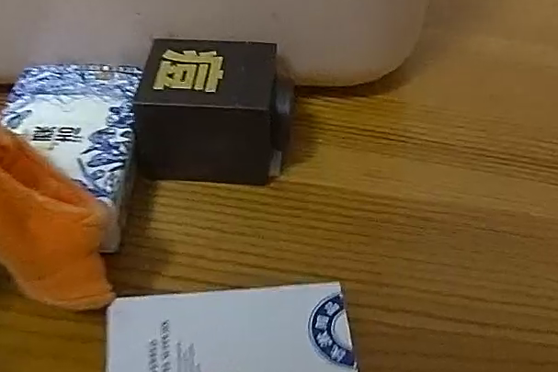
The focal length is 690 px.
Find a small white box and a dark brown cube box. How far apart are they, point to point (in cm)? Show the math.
Small white box: pixel (216, 354), depth ≈ 15.9 cm
Dark brown cube box: pixel (210, 108), depth ≈ 18.9 cm
Gap across the image ≈ 6.4 cm
Depth gap = 18.9 - 15.9 = 3.0 cm
Total distance = sqrt(gap across the image^2 + depth gap^2) = sqrt(6.4^2 + 3.0^2) = 7.1 cm
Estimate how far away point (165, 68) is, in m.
0.199
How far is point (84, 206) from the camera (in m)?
0.159
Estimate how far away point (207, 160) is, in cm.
20.4
